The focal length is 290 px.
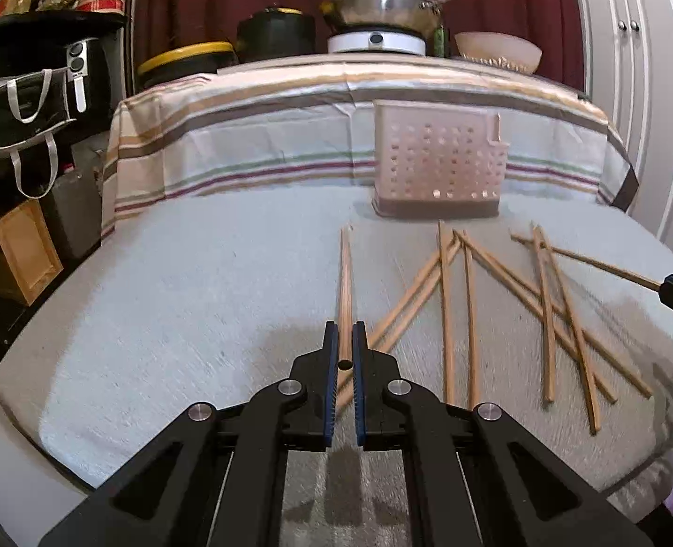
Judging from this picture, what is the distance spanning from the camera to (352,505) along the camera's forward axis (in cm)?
10.7

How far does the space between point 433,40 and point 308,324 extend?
38.61 inches

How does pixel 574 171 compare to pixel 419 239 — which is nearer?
pixel 419 239

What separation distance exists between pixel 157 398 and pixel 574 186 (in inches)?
31.02

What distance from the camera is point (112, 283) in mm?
260

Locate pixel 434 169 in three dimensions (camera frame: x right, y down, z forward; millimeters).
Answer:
(122, -129, 329)

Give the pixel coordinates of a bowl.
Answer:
[500, 51]

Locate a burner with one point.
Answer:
[396, 43]

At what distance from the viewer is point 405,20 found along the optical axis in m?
0.450

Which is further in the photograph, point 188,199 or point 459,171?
point 188,199

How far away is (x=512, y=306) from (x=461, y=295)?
48mm

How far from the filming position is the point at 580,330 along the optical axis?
175 mm

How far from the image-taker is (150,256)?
12.02 inches

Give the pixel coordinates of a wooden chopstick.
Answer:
[345,281]

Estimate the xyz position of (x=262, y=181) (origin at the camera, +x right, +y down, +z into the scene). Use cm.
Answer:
(-15.4, -18.9, 56.6)

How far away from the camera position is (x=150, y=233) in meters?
0.360

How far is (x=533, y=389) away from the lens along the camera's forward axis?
14.7 centimetres

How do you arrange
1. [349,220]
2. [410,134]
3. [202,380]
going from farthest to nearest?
[349,220]
[410,134]
[202,380]

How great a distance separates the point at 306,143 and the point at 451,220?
1.055 ft

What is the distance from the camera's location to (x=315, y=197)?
0.429 meters

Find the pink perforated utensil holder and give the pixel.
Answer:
[439,163]
